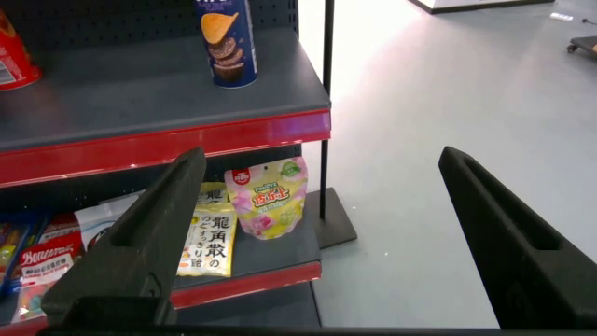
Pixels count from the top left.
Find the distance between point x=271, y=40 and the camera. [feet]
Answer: Approximately 1.9 feet.
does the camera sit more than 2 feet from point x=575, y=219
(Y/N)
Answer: Y.
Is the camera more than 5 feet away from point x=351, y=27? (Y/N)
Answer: Y.
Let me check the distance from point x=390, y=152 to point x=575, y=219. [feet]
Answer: Approximately 3.0 feet.
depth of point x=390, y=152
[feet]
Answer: Approximately 5.8 feet.
